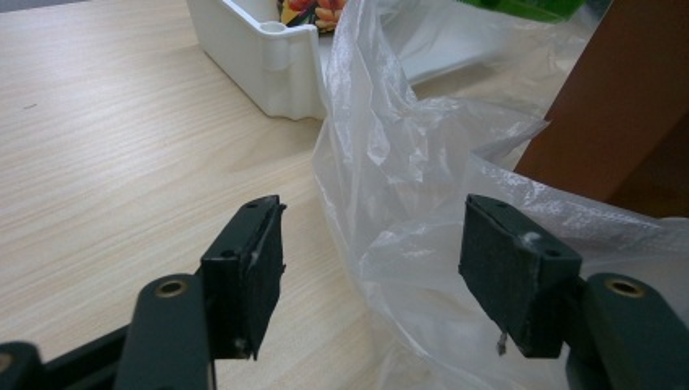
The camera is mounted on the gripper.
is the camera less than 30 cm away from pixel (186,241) yes
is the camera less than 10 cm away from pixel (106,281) no
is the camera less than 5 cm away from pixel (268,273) no
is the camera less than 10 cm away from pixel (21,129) no
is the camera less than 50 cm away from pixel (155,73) yes
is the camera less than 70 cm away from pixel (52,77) yes
